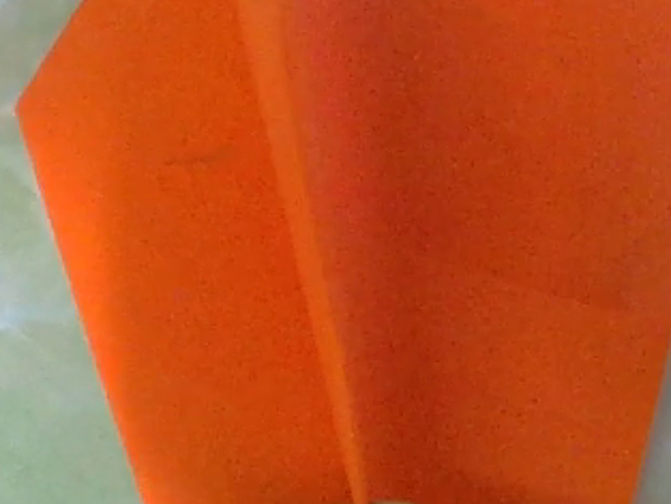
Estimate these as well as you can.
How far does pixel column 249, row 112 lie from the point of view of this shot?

Around 122 millimeters.

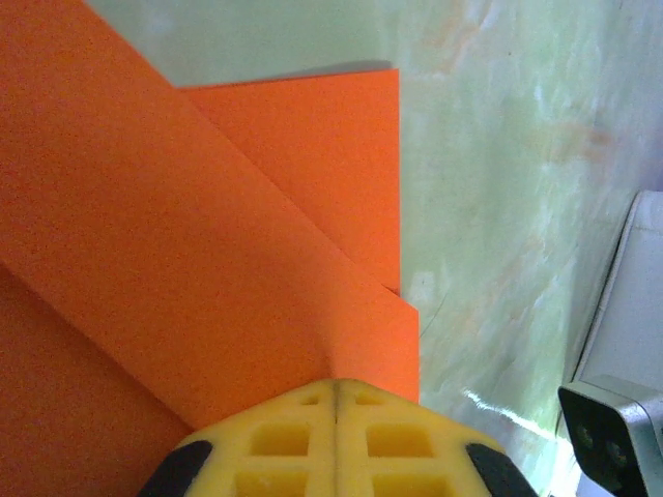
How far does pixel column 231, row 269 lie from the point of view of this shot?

Around 69 millimeters.

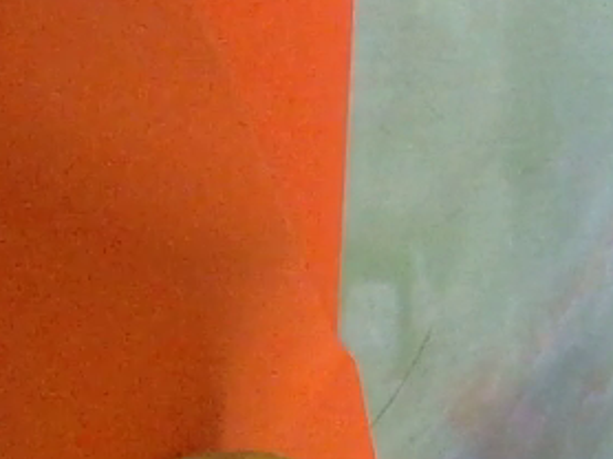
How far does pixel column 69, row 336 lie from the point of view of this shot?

Around 74 millimeters.

